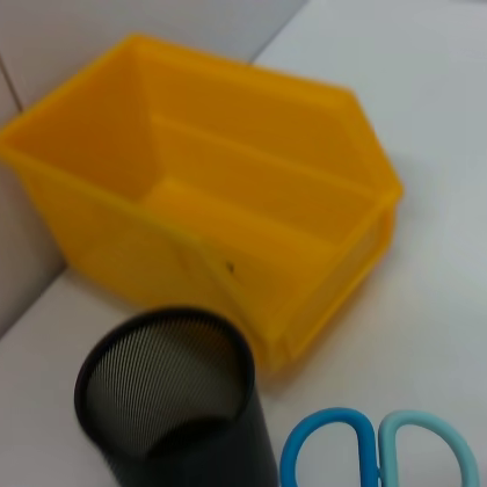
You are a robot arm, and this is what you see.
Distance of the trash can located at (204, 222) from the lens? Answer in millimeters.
It's about 543 millimeters away.
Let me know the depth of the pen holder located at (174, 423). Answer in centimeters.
Its depth is about 40.7 centimeters.
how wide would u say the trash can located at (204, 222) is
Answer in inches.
Around 9.5 inches across.
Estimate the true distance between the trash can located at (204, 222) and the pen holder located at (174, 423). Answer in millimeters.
It comes to 187 millimeters.
